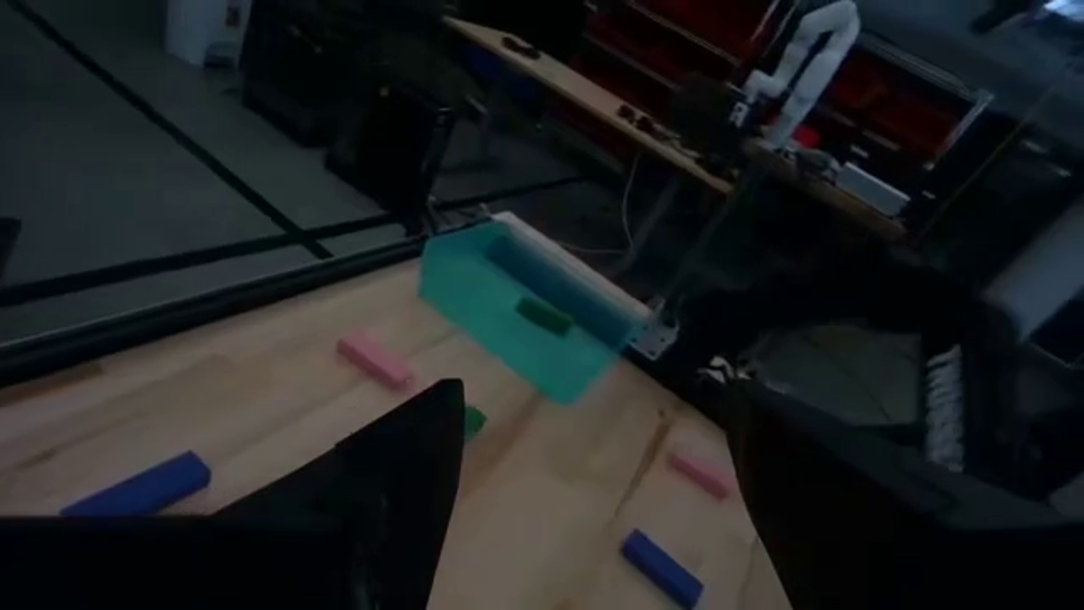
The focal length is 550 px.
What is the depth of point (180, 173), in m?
2.107
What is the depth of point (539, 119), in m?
4.211
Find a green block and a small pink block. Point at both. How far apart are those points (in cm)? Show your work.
Green block: at (559, 321), depth ≈ 73.9 cm
Small pink block: at (359, 348), depth ≈ 54.1 cm
Difference in the image plane ≈ 20.4 cm
Depth difference = 73.9 - 54.1 = 19.8 cm
Distance = √(difference in the image plane² + depth difference²) = √(20.4² + 19.8²) = 28.4 cm
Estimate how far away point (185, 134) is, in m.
2.355
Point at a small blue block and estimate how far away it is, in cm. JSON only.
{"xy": [178, 476], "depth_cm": 36.4}
